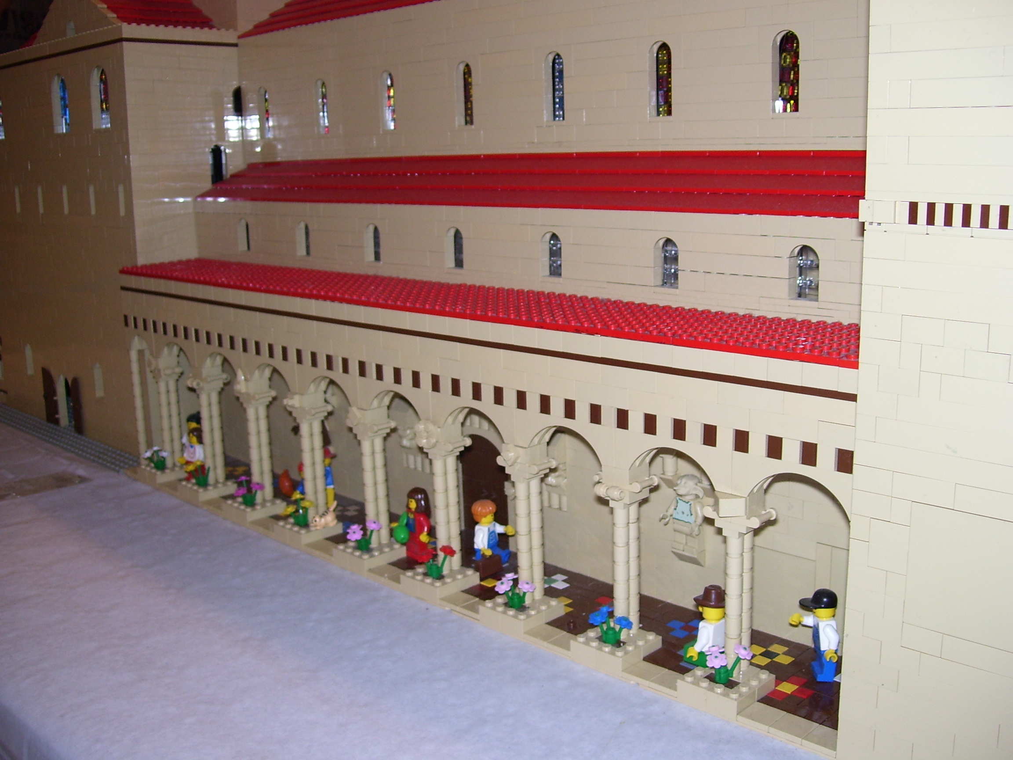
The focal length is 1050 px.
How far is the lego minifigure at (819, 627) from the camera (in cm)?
48.1
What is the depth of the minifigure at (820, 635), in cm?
48.1
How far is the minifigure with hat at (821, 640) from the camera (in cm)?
48.1
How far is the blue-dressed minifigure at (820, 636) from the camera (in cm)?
48.1
